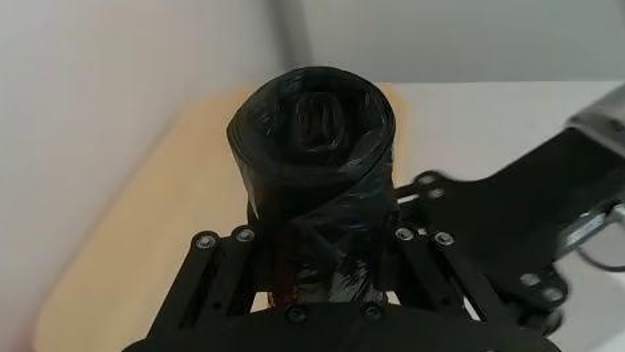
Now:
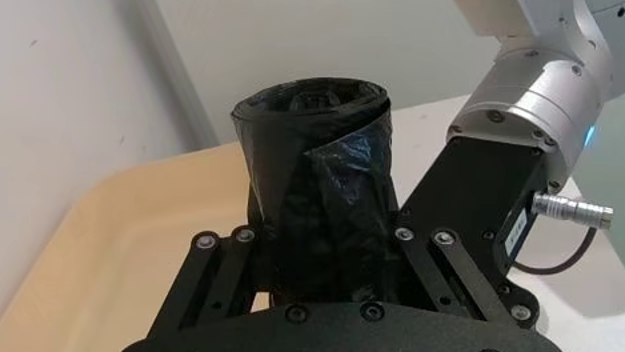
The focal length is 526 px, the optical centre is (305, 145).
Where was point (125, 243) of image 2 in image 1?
[223, 157]
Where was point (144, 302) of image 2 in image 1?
[234, 215]
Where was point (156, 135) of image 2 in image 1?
[259, 57]
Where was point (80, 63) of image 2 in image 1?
out of view
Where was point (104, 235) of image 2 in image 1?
[206, 146]
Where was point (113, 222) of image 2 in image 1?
[215, 135]
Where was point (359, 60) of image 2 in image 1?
[475, 18]
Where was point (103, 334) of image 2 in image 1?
hidden
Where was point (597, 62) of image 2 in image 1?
out of view
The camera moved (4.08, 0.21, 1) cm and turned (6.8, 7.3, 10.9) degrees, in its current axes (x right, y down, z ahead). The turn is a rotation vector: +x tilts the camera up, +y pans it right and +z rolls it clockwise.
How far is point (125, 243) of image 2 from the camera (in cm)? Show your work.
In image 1: (223, 157)
Lens distortion: small
Without the rotation = (223, 157) rotated by (-6.8, -7.3, -10.9) degrees = (162, 243)
Shift in x = 162 - 125 = 37 px
Pixels from centre = 162 - 305 = -143 px
Depth = (focal length · move right - pixels from centre · move ahead) / shift = (526 · 4.08 - (-143) · 1) / 37 = (2146.08 - (-143)) / 37 = 2289.08 / 37 = 61.9 cm
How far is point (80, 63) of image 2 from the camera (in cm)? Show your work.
In image 1: out of view, so can't triangulate
Depth ≈ 67.2 cm
